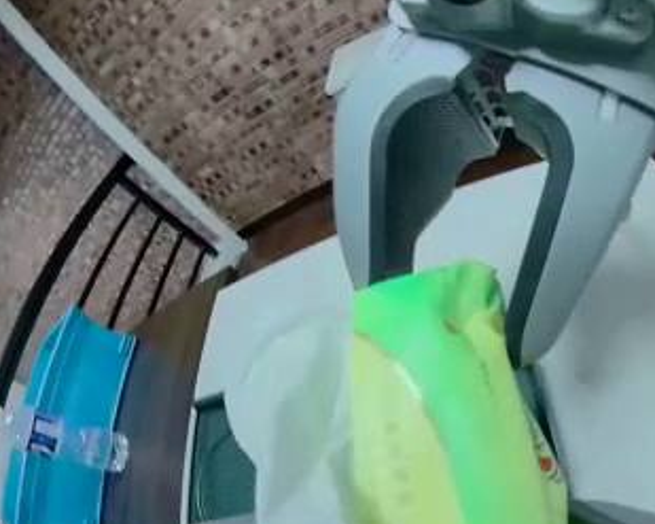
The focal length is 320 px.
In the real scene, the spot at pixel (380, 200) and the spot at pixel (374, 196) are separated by 0.3cm, point to point.
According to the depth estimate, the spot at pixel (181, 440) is 41.3cm from the camera.
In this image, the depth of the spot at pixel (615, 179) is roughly 6.9cm.
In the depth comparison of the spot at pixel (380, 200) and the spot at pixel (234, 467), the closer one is the spot at pixel (380, 200).
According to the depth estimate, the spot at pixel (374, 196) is 12.4cm from the camera.
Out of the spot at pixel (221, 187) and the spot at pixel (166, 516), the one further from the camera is the spot at pixel (221, 187).
